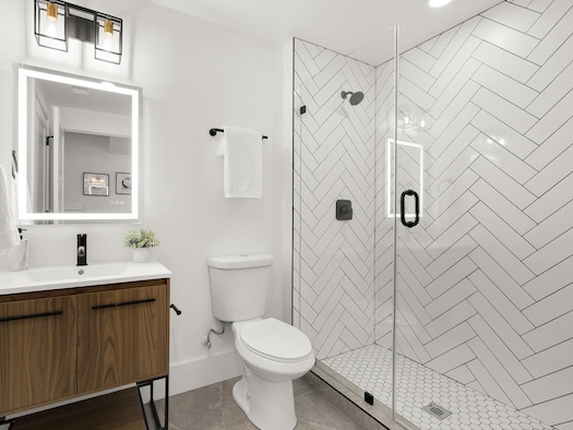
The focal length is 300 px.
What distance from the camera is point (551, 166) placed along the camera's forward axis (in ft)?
5.61

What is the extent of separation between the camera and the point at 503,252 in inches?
75.2

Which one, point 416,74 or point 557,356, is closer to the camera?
point 557,356

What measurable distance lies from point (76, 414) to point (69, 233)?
2.96ft

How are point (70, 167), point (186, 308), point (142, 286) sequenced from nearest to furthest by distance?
point (142, 286)
point (70, 167)
point (186, 308)

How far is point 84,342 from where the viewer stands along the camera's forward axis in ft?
3.92

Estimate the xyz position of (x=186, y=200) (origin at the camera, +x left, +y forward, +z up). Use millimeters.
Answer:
(654, 1904, 96)

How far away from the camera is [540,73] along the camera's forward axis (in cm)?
171

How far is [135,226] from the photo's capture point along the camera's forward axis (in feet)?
5.72

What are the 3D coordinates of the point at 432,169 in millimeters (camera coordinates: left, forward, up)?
(-969, 2117, 306)

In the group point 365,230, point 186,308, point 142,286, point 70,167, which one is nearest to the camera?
point 142,286

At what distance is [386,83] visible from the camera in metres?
2.30

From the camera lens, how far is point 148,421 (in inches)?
62.0

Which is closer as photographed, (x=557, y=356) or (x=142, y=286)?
(x=142, y=286)

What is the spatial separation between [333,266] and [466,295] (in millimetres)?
867

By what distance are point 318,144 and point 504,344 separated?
1.71 meters

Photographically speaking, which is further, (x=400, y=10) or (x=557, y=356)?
(x=400, y=10)

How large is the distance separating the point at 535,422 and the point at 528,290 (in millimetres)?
678

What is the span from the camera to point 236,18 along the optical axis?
1992 mm

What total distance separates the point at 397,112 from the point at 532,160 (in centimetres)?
78

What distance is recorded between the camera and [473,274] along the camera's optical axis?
80.4 inches

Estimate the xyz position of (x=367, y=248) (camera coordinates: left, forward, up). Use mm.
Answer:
(-626, 2461, -262)

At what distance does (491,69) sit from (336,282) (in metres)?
1.69
